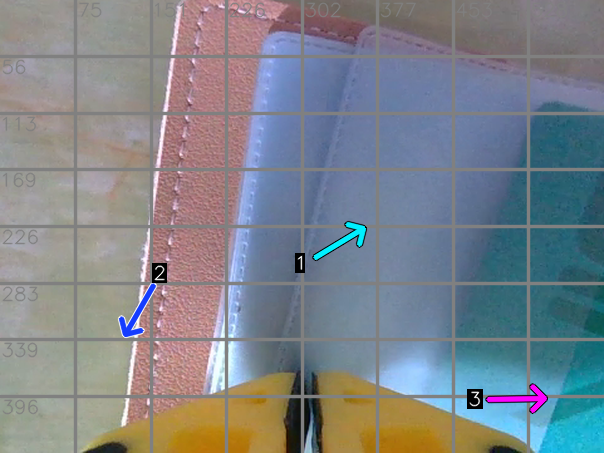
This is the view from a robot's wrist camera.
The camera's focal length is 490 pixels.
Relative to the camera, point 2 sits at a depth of 8.8 centimetres.
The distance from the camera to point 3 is 11.1 centimetres.
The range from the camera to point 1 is 9.5 centimetres.
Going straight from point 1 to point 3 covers 5.9 centimetres.
